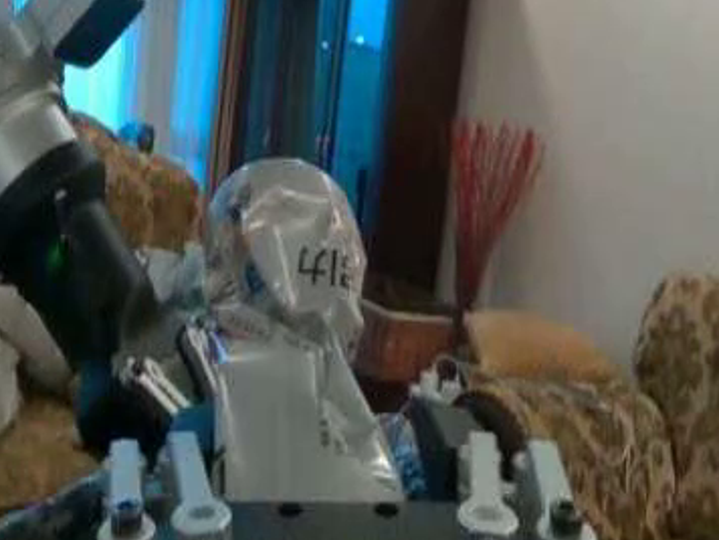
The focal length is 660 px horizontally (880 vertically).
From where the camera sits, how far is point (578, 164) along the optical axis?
2.641 metres

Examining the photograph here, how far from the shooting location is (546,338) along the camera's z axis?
228.3 centimetres

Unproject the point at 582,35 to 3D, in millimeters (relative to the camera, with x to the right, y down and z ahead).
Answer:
(865, -695, 2640)

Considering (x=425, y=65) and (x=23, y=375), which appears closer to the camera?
(x=23, y=375)

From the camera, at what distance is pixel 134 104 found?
3912mm

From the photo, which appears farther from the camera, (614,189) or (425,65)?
(425,65)

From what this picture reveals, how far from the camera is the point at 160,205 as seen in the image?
84.23 inches

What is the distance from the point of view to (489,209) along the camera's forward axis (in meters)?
2.794

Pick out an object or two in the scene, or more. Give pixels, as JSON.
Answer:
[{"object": "silver-white wrapper", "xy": [277, 247]}]

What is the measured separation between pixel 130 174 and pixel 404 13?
4.547 feet

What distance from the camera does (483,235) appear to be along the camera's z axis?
2805 mm

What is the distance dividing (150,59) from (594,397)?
10.037 ft

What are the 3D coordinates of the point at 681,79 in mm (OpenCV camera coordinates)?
(1093, -494, 2346)

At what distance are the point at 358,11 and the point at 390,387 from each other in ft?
4.975

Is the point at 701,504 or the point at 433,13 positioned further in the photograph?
the point at 433,13

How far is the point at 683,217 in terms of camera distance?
2327mm

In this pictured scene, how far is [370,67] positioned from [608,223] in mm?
1169

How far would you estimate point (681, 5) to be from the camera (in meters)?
2.351
